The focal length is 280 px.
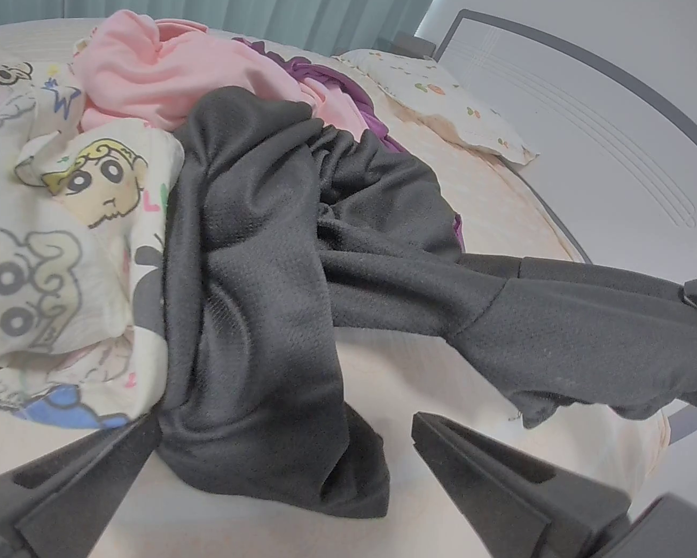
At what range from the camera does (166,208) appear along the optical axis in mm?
80

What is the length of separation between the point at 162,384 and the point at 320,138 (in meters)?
0.135

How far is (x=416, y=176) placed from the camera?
0.564ft

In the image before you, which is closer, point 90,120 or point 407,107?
point 90,120

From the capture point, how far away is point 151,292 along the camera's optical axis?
0.067 metres

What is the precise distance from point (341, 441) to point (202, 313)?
0.066 m

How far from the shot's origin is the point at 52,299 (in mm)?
44

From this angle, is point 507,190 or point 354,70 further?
point 354,70

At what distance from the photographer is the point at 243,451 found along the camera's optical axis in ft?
0.257

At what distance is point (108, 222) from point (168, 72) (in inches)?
3.19

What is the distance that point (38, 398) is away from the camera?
0.145ft

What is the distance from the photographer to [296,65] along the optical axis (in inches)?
7.34

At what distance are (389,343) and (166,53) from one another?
19.7 cm

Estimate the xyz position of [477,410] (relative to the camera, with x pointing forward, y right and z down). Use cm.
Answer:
(16.6, 8.6, 8.2)

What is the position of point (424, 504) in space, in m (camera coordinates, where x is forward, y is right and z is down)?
(0.113, 0.043, 0.108)

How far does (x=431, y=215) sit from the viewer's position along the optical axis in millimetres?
161

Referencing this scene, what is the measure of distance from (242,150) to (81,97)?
86 millimetres

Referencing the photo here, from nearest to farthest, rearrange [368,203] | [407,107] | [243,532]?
[243,532]
[368,203]
[407,107]

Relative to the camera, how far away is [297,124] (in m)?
0.126

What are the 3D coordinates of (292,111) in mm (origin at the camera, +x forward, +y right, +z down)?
(125, -24, -84)

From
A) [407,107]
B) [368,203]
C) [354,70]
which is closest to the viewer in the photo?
[368,203]

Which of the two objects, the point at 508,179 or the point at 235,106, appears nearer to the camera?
the point at 235,106

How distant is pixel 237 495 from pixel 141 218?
0.347ft
